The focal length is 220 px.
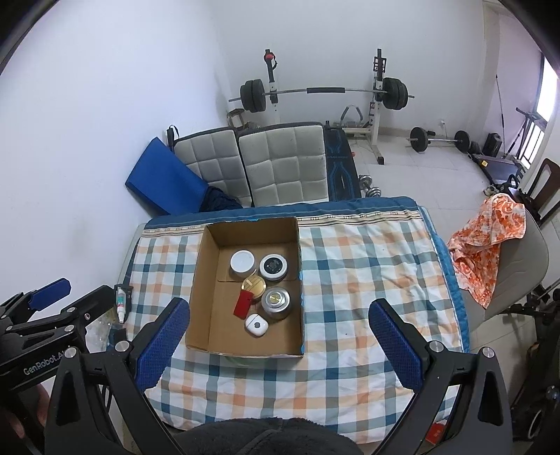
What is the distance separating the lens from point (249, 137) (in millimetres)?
882

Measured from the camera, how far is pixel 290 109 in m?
1.936

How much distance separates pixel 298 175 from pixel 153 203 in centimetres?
70.4

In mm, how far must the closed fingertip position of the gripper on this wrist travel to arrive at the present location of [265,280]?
463

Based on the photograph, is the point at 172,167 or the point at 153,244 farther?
the point at 172,167

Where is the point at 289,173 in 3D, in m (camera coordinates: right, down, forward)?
(0.056, -0.314, 1.024)

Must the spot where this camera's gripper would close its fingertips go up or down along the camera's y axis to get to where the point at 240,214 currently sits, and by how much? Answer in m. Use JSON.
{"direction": "up", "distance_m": 0.114}

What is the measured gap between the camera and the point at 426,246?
53.5cm

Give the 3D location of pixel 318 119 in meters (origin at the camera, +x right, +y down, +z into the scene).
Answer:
(0.425, -1.247, 2.020)

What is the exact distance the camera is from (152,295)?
0.598m

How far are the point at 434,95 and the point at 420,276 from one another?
7.915 ft

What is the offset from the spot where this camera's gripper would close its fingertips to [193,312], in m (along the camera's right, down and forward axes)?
(-0.200, 0.139, 0.328)

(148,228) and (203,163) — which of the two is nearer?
(148,228)

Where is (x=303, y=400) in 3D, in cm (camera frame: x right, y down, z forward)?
(5.7, 37.3, 38.8)

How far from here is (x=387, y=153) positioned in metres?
1.943

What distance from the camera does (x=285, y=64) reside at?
1560 mm

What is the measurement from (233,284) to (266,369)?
0.251 m

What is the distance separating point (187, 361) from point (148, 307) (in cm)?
22.3

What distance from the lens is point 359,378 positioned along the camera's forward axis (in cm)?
39.8

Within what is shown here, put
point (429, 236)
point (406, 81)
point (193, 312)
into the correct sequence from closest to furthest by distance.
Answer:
1. point (193, 312)
2. point (429, 236)
3. point (406, 81)

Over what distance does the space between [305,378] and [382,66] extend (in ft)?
7.194

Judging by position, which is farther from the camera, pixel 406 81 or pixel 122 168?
pixel 406 81

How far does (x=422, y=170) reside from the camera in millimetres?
1756

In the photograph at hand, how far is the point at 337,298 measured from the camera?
52.9cm

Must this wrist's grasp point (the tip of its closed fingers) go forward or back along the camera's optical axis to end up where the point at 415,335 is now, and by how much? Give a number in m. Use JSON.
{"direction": "back", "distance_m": 0.056}

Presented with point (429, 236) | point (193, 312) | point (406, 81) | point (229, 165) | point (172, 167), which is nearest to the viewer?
point (193, 312)

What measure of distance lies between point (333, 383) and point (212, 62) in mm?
2218
